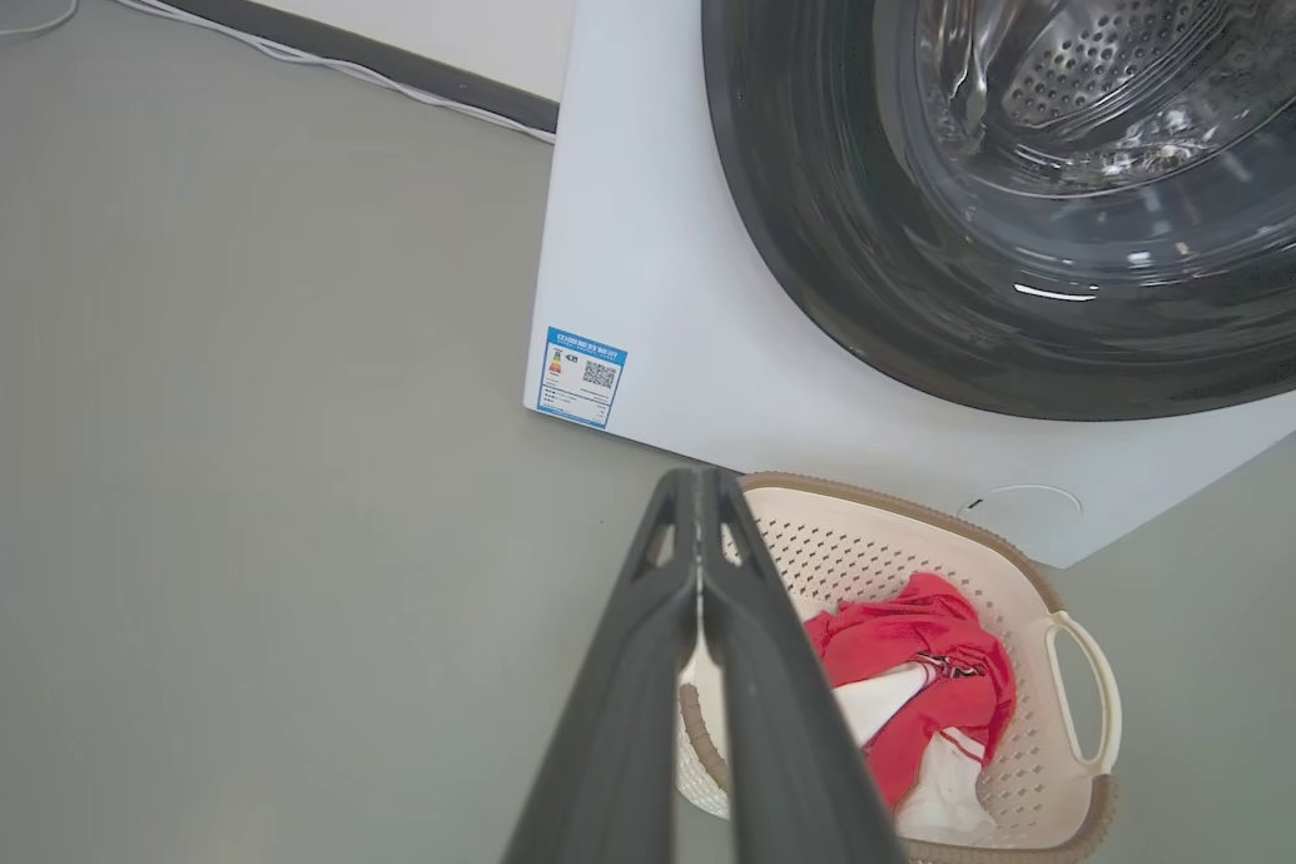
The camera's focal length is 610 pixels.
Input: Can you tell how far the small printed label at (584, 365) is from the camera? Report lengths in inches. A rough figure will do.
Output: 21 in.
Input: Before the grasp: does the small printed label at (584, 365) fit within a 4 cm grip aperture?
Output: No.
